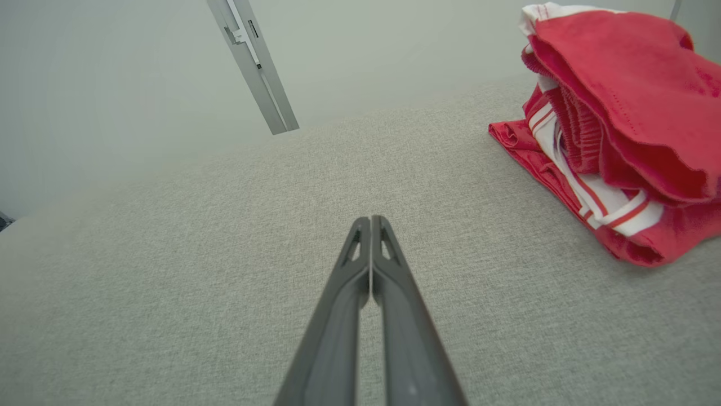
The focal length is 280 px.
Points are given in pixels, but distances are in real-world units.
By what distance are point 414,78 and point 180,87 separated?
0.571m

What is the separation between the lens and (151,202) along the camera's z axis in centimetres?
34.5

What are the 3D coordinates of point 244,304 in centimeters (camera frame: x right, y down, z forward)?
(-8.3, 7.5, 20.2)

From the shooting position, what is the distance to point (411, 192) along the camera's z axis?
248mm

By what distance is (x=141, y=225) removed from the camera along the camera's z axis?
0.311 meters

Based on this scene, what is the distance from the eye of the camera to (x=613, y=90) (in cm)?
15.3

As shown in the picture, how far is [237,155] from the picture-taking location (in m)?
0.401

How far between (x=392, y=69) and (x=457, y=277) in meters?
0.611

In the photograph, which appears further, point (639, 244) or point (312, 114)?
point (312, 114)

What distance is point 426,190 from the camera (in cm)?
24.5

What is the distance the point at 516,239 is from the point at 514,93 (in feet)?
0.830

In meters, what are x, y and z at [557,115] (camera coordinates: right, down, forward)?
(0.154, -0.068, 0.211)

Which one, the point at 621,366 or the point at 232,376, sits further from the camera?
the point at 232,376

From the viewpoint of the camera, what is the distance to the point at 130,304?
8.92 inches

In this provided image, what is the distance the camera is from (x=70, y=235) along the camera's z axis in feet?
1.110

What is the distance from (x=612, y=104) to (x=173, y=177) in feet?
1.545

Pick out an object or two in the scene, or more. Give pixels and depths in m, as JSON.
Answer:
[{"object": "garment", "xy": [619, 107], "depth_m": 0.148}]

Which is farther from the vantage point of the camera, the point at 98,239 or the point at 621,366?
the point at 98,239
